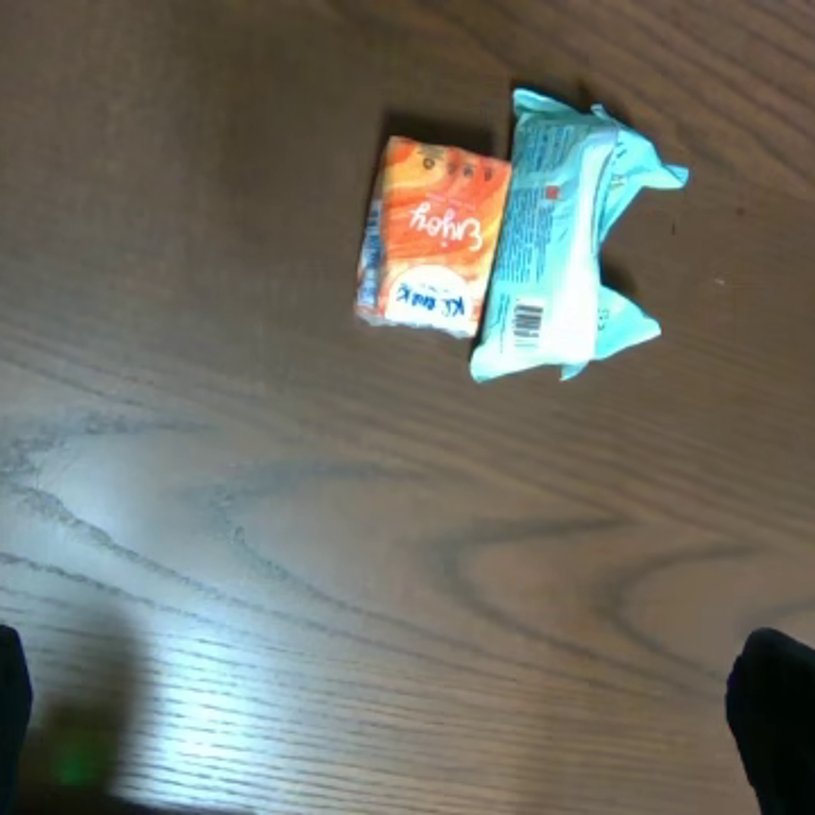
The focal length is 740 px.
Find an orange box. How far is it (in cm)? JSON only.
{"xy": [440, 195], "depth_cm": 29.7}
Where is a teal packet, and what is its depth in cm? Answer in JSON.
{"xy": [560, 320], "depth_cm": 31.4}
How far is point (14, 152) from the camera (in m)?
0.291
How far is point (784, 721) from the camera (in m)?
0.083
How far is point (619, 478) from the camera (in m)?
0.374
